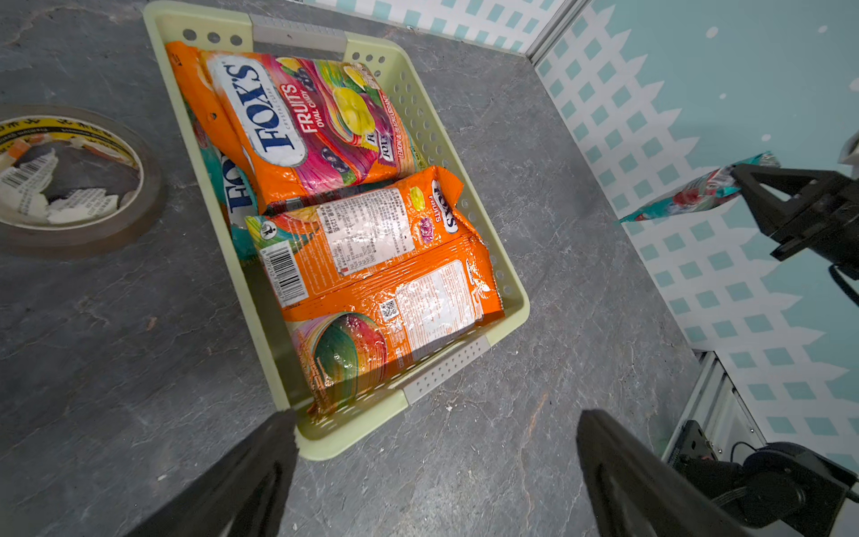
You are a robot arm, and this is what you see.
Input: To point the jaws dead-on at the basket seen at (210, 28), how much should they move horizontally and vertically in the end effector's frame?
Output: left 165 millimeters, then up 131 millimeters
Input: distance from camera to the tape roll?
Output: 191 millimeters
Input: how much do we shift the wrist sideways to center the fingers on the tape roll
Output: left 222 millimeters
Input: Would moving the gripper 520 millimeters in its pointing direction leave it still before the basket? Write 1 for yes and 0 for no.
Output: 0
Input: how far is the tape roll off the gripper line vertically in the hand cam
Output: up 12 millimeters
